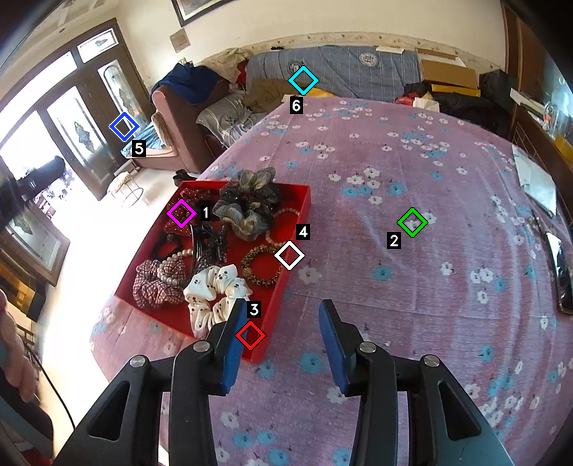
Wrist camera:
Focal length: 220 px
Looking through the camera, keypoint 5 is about two hundred thirty-four centimetres away.
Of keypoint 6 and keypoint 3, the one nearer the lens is keypoint 3.
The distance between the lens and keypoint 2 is twenty-seven centimetres.
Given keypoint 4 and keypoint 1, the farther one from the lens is keypoint 1.
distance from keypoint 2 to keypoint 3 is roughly twenty-six centimetres
